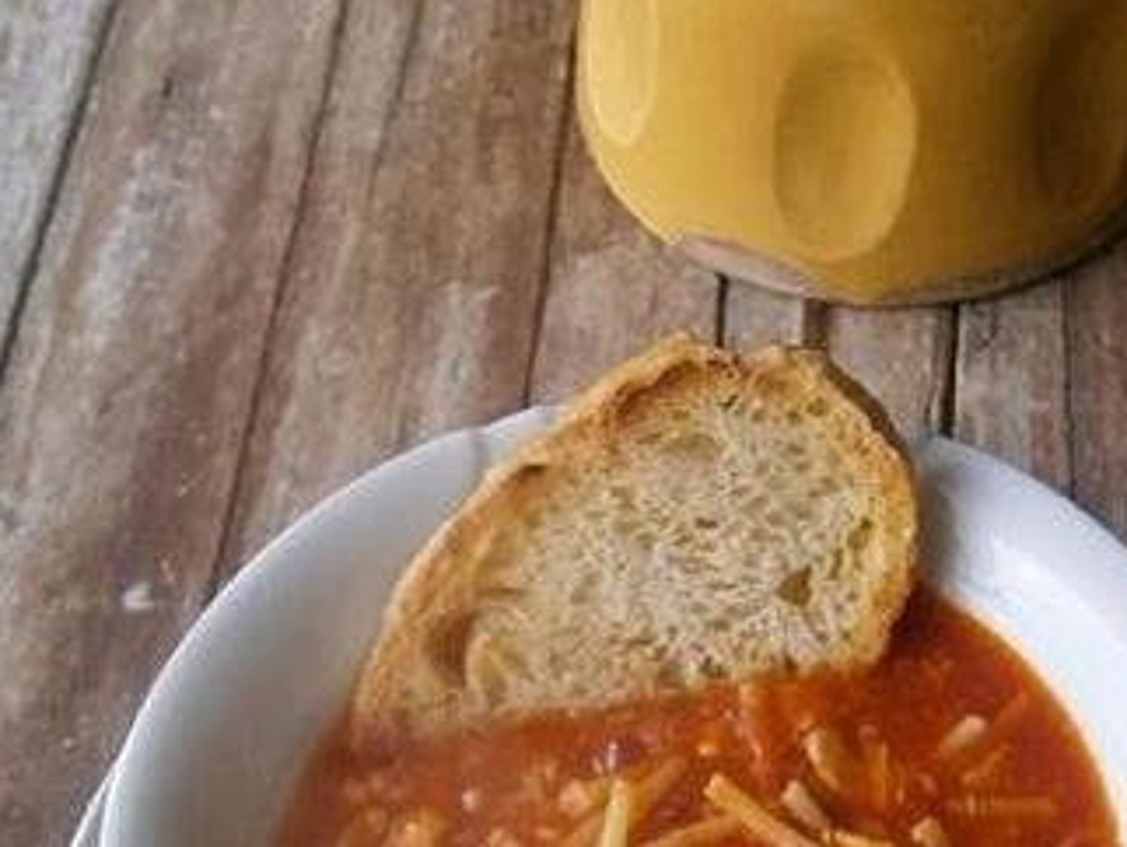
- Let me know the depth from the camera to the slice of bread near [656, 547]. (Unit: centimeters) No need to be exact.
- Depth: 70 cm.
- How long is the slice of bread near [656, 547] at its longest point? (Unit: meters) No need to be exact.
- close to 0.12 m
